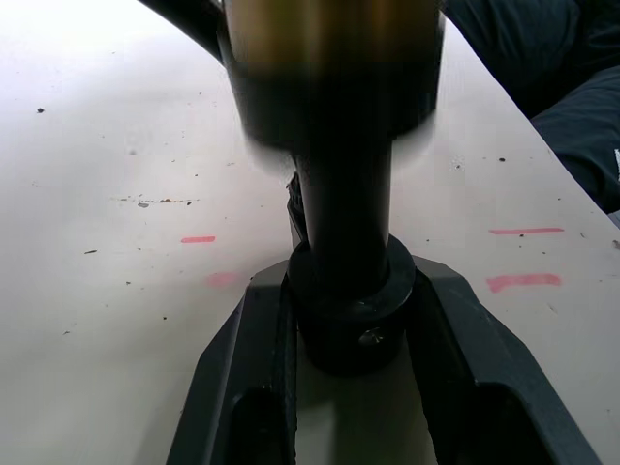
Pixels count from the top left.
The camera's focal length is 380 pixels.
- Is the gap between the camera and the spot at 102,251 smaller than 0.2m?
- yes
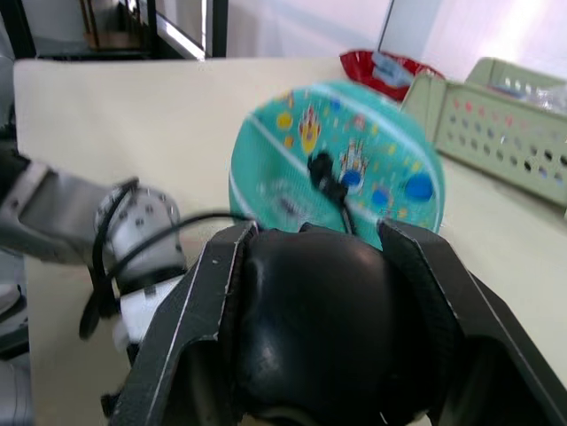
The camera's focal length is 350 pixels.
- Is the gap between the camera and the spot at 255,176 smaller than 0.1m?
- no
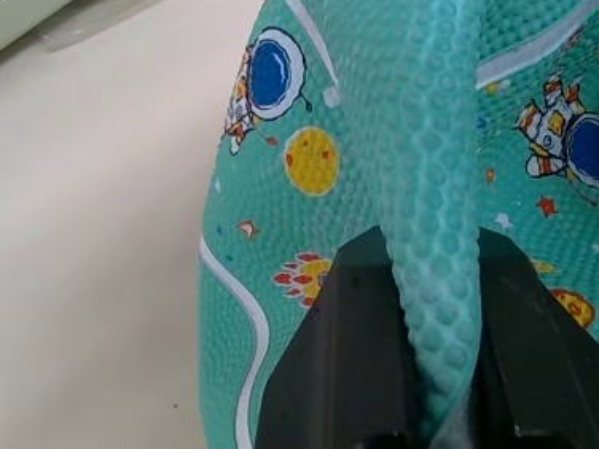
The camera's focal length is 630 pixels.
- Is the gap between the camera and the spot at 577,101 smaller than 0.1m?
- no
